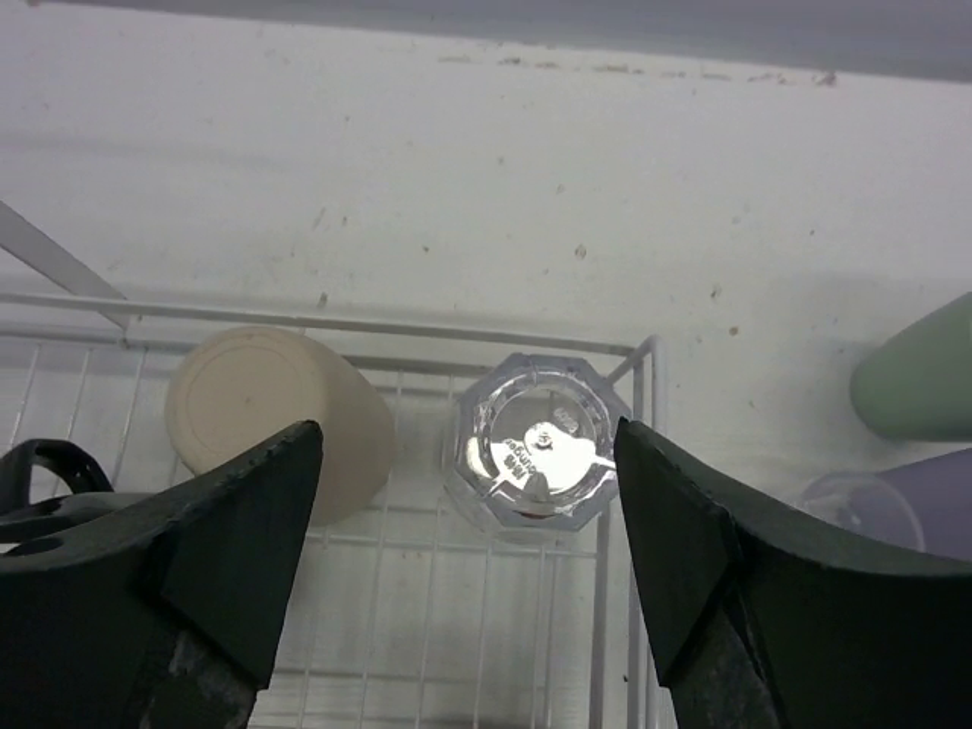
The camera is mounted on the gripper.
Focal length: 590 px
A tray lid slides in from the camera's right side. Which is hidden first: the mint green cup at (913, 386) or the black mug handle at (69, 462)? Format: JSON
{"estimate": "the mint green cup"}
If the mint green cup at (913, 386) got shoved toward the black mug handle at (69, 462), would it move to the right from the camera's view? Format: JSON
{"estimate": "no"}
